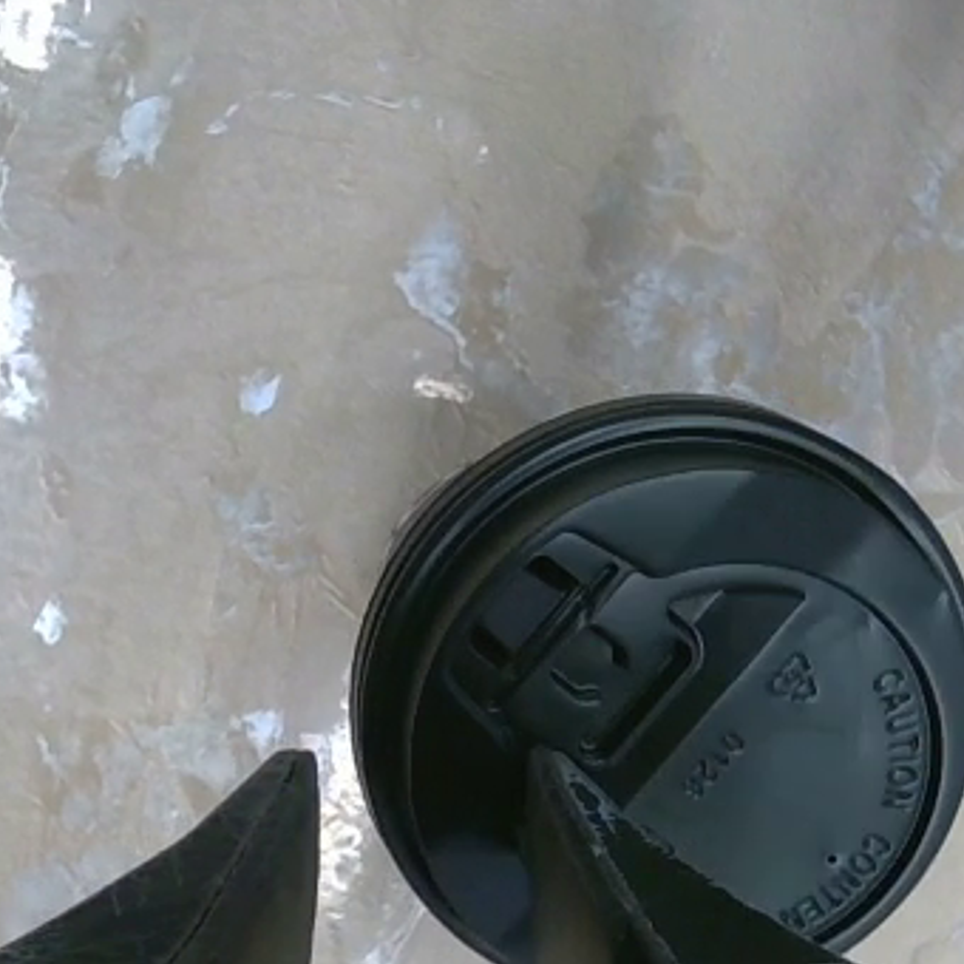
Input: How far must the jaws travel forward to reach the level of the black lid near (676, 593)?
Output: About 15 mm.
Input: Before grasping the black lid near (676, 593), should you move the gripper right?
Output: Yes.
